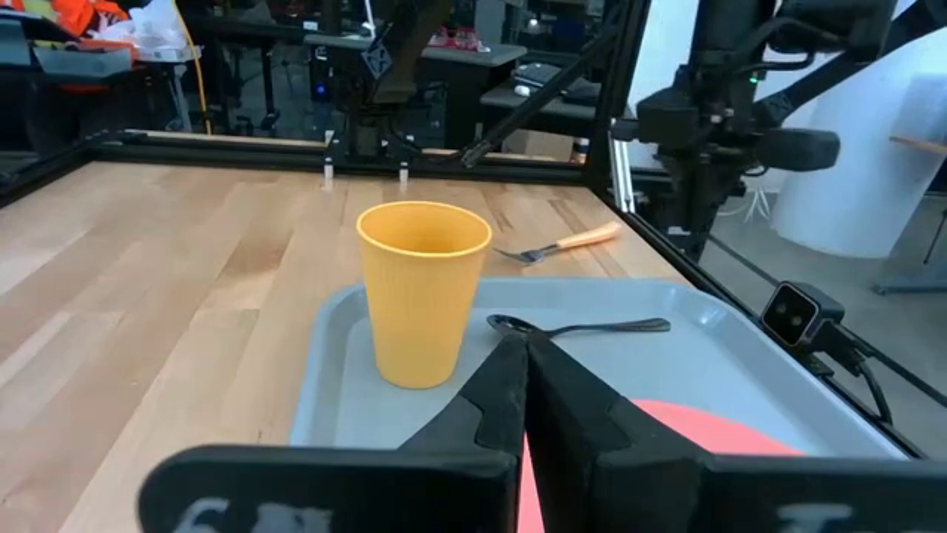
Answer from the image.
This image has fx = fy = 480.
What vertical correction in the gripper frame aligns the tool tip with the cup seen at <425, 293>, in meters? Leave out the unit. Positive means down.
0.051
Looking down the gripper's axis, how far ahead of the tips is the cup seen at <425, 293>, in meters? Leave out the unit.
0.159
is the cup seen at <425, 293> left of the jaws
Yep
